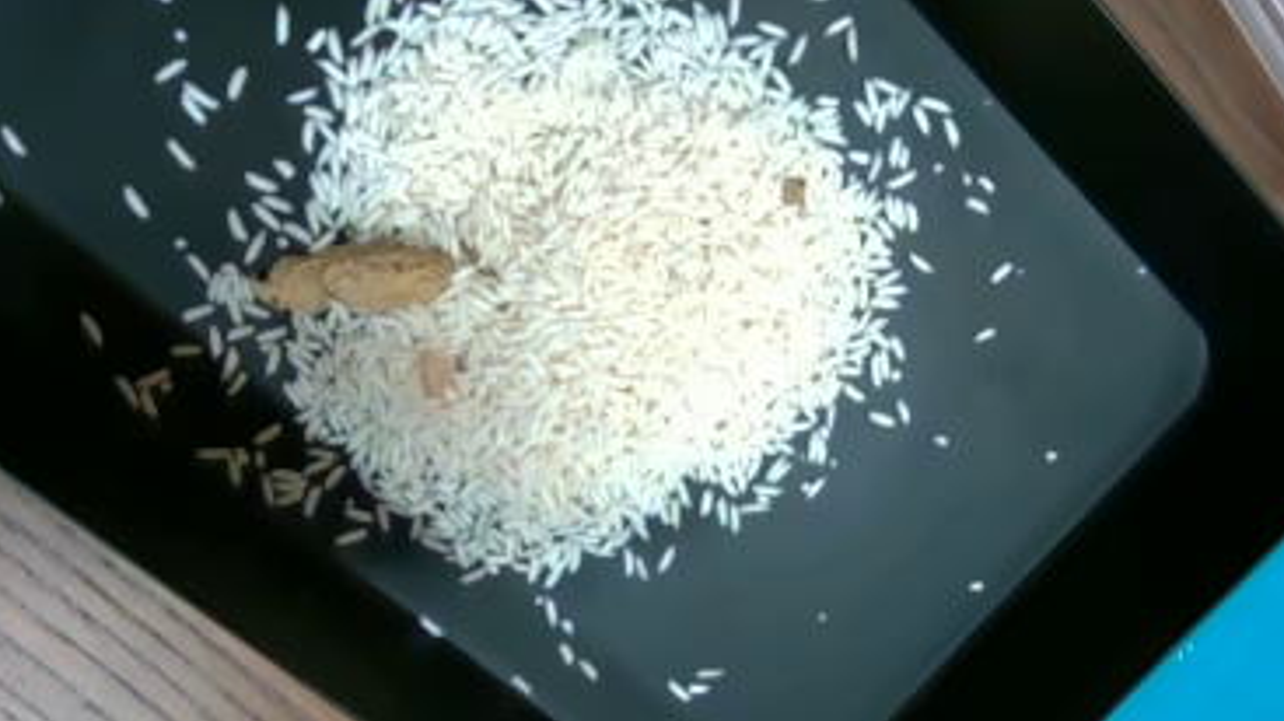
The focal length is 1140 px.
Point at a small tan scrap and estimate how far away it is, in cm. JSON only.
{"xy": [369, 278], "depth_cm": 22.4}
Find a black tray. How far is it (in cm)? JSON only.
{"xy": [1023, 379], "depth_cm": 25.5}
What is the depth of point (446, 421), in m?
0.236
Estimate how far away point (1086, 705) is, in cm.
24.2
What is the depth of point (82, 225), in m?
0.218
